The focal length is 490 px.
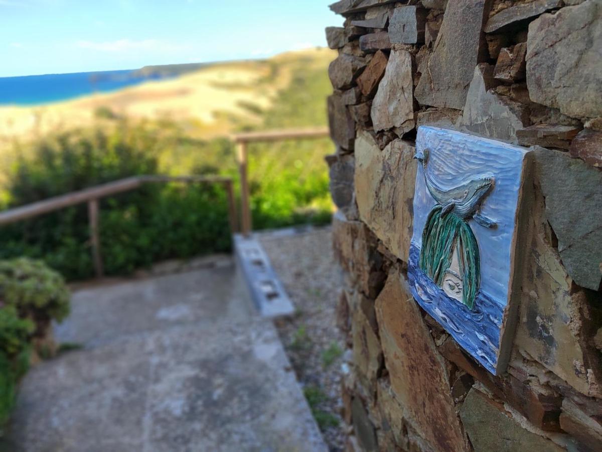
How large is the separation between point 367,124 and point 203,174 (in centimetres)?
547

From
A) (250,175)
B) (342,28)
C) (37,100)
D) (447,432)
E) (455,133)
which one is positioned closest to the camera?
(455,133)

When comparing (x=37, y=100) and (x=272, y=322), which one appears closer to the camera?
(x=272, y=322)

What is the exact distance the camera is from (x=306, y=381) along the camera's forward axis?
8.85 feet

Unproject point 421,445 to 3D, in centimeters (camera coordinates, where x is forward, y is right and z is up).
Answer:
(123, 30, -55)

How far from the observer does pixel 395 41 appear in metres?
1.08

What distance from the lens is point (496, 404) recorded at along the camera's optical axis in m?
0.90

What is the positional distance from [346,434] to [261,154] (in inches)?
213

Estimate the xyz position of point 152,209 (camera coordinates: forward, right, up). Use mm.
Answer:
(5699, -1735, 191)

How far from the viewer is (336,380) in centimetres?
269

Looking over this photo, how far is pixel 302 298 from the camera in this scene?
384 centimetres

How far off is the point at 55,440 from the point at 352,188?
1912 millimetres

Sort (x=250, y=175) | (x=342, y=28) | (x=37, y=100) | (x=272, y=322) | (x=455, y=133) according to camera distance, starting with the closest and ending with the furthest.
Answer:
(x=455, y=133), (x=342, y=28), (x=272, y=322), (x=37, y=100), (x=250, y=175)

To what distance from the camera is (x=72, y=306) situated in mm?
4547

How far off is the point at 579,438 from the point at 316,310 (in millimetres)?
2906

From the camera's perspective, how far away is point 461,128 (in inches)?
35.2

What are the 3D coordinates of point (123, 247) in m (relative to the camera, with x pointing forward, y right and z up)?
(5.33, -1.95, -0.23)

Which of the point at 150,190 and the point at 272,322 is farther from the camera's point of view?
the point at 150,190

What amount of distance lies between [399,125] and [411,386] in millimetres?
653

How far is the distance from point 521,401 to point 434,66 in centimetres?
63

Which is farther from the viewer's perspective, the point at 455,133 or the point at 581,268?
the point at 455,133

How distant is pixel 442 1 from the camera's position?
93cm

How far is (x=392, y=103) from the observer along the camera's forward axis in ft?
3.77
